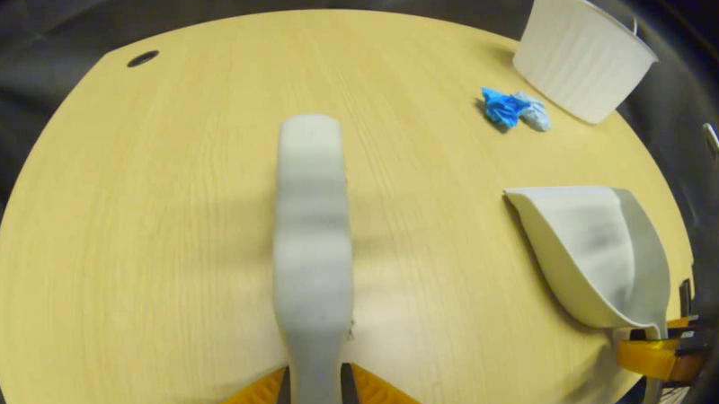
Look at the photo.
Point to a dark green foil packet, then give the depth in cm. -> I'd need a view that shows the dark green foil packet, and this one doesn't.
How far from the spot at pixel (169, 301) is the spot at pixel (102, 395)? -> 10.0 cm
From the camera, how far is the blue trash near (514, 109)? -> 27.6 cm
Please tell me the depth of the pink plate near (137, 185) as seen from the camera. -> I don't see any pink plate in this image.
